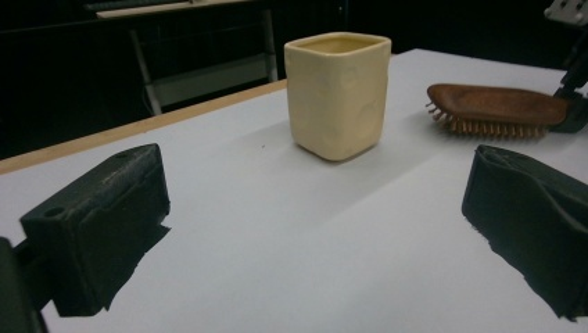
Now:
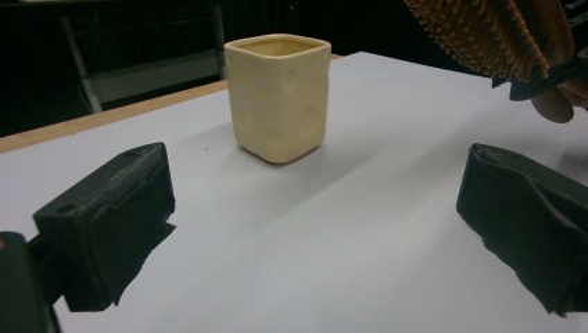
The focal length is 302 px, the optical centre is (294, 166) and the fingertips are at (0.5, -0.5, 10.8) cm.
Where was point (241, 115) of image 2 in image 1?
[299, 113]
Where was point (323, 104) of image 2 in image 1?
[381, 102]
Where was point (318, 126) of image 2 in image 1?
[375, 124]
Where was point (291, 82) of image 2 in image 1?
[351, 79]
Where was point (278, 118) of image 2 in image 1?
[336, 115]
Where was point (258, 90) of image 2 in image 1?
[317, 88]
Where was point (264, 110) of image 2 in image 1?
[322, 107]
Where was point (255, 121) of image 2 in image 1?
[313, 119]
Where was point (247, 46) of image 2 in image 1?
[307, 45]
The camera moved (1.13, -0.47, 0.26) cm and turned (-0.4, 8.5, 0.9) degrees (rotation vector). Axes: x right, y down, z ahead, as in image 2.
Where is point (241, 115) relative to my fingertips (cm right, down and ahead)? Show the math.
Same point in image 1: (299, 113)
Lens distortion: small
Corrected for the turn = (299, 113) rotated by (0.4, -8.5, -0.9) degrees = (253, 111)
Shift in x = 253 - 241 = 12 px
Pixels from centre = 253 - 294 = -41 px
Depth = (focal length · move right - pixels from centre · move ahead) / shift = (302 · 1.13 - (-41) · 0.26) / 12 = (341.26 - (-10.66)) / 12 = 351.92 / 12 = 29.3 cm
Right of the camera = (x - centre x) · depth / focal length = (241 - 294) · 29.3 / 302 = -5.1 cm
Down from the camera = (y - centre y) · depth / focal length = (115 - 166) · 29.3 / 302 = -4.9 cm
Offset = (right, down, depth) - fingertips = (-5.1, -4.9, 29.3) - (0.5, -0.5, 10.8) = (-5.6, -4.4, 18.5) cm
Would the fingertips close on that exact spot? no
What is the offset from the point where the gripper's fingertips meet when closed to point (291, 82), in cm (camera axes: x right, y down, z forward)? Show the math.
Same point in image 1: (351, 79)
Lens distortion: small
Corrected for the turn = (351, 79) rotated by (0.4, -8.5, -0.9) degrees = (304, 78)
Shift in x = 304 - 291 = 13 px
Pixels from centre = 304 - 294 = 10 px
Depth = (focal length · move right - pixels from centre · move ahead) / shift = (302 · 1.13 - 10 · 0.26) / 13 = (341.26 - 2.6) / 13 = 338.66 / 13 = 26.1 cm
Right of the camera = (x - centre x) · depth / focal length = (291 - 294) · 26.1 / 302 = -0.3 cm
Down from the camera = (y - centre y) · depth / focal length = (82 - 166) · 26.1 / 302 = -7.3 cm
Offset = (right, down, depth) - fingertips = (-0.3, -7.3, 26.1) - (0.5, -0.5, 10.8) = (-0.8, -6.8, 15.3) cm
Would the fingertips close on that exact spot? no
